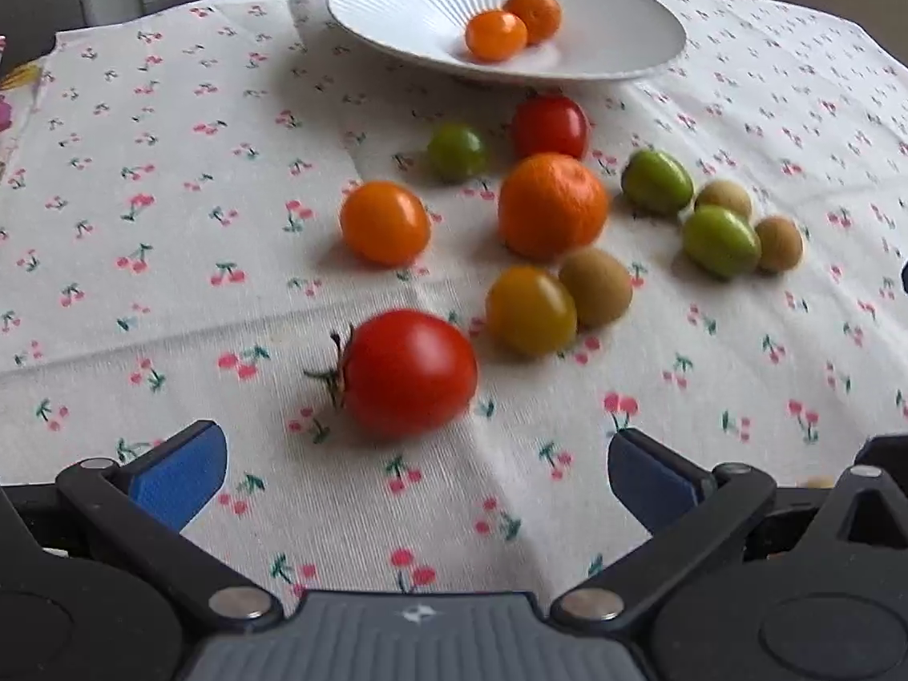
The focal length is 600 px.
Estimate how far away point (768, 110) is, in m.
0.335
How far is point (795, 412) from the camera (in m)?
0.184
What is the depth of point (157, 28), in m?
0.359
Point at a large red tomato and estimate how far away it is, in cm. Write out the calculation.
Pixel: (406, 368)
Opposite edges: (348, 340), (463, 411)
Size in the image = √((463 - 348)² + (411 - 340)²) = 135 px
True size ≈ 3.8 cm
Depth = focal length × true size / size in the image = 600 × 3.8 / 135 = 16.9 cm
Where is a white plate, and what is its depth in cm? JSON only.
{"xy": [411, 2], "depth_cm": 34.9}
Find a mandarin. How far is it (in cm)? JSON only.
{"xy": [554, 205], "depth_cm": 20.9}
